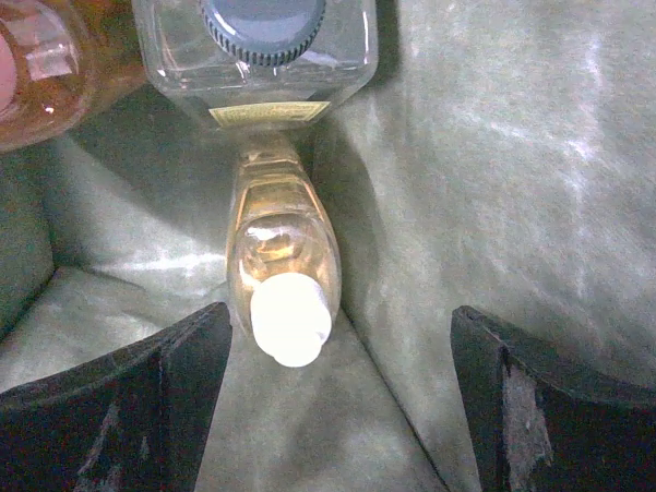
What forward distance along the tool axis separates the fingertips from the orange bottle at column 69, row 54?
1.6 inches

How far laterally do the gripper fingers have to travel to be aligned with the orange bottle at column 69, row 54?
left 3.2 inches

